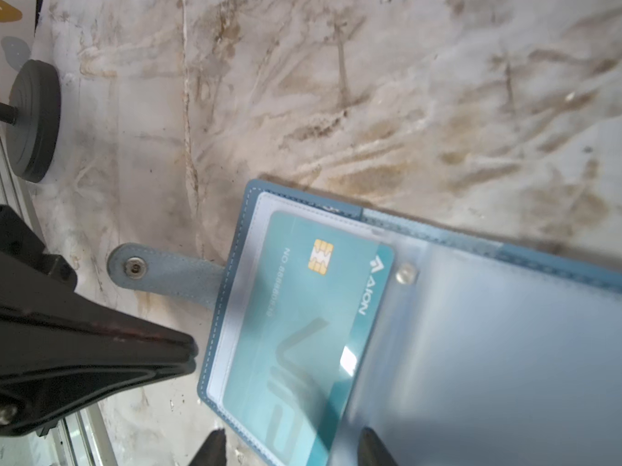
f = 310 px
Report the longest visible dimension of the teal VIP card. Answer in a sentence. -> I'd put the teal VIP card at 86 millimetres.
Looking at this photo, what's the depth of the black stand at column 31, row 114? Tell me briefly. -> 290 millimetres from the camera.
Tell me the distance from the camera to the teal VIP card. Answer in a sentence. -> The teal VIP card sits about 112 millimetres away.
